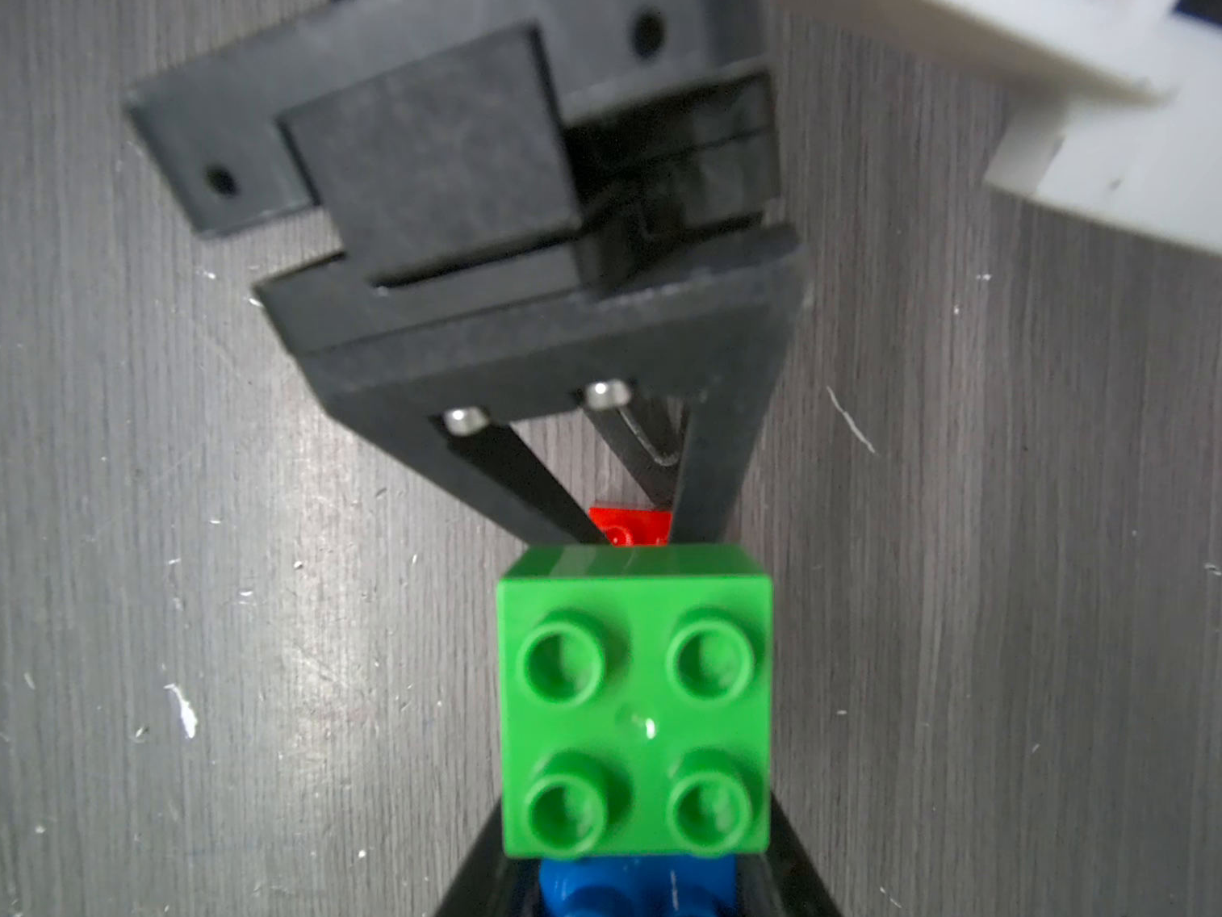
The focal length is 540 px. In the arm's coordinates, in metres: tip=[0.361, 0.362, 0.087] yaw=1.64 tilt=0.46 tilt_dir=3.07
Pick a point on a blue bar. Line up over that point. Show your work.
Blue bar: pixel (634, 911)
Spot straight below the gripper: (659, 795)
Gap right in the picture ≈ -0.005 m
Gap up in the picture ≈ -0.008 m
Picture right, in the arm's axes = (cos(yaw), sin(yaw)) = (cos(1.64), sin(1.64)) = (-0.069, 0.998)
Picture up, in the arm's axes = (-sin(yaw), cos(yaw)) = (-0.998, -0.069)
Move = gap right × picture right + gap up × picture up = -0.005 × (-0.069, 0.998) + (-0.008) × (-0.998, -0.069) = (0.008, -0.004) m
Target = tip + move = (0.361, 0.362) + (0.008, -0.004) = (0.369, 0.358) m
Length of the move = √(0.008² + (-0.004)²) = 0.009 m
Lined up to begin with (within 0.02 m)? 0.009 < 0.02, so yes
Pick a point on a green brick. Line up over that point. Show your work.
Green brick: pixel (631, 698)
Spot straight below the gripper: (659, 795)
Gap right in the picture ≈ -0.005 m
Gap up in the picture ≈ 0.026 m
Picture right, in the arm's axes = (cos(yaw), sin(yaw)) = (cos(1.64), sin(1.64)) = (-0.069, 0.998)
Picture up, in the arm's axes = (-sin(yaw), cos(yaw)) = (-0.998, -0.069)
Move = gap right × picture right + gap up × picture up = -0.005 × (-0.069, 0.998) + 0.026 × (-0.998, -0.069) = (-0.026, -0.007) m
Target = tip + move = (0.361, 0.362) + (-0.026, -0.007) = (0.335, 0.355) m
Length of the move = √((-0.026)² + (-0.007)²) = 0.027 m
Lined up to begin with (within 0.02 m)? 0.027 ≥ 0.02, so no
